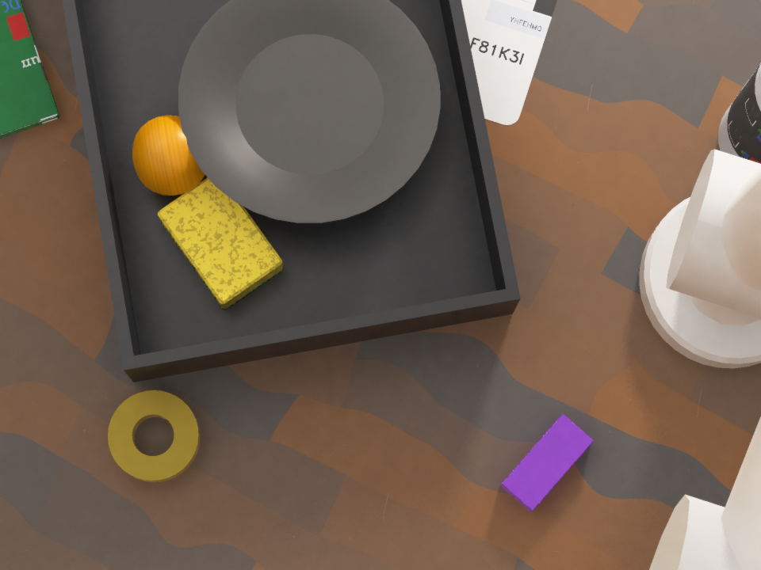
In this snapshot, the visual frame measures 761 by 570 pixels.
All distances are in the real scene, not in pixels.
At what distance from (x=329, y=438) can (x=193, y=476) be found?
0.109 metres

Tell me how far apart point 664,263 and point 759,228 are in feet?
0.943

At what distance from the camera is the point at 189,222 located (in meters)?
1.589

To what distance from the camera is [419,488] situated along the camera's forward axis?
62.77 inches

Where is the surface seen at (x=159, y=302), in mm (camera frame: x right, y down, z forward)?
(-172, 13, 1612)

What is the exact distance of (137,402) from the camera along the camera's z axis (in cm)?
158.3

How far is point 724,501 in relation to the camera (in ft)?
5.238

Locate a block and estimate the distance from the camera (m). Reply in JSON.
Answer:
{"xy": [546, 463], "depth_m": 1.578}

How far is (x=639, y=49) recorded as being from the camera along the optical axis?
5.434ft

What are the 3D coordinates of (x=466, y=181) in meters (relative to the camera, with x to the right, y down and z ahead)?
(0.068, -0.082, 1.632)

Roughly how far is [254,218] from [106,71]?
167 mm

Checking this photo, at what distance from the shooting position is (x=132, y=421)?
1580 millimetres

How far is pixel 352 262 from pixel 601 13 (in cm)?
28.6

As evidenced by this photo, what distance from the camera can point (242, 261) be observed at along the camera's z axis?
1.585m

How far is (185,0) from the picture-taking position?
5.424 ft
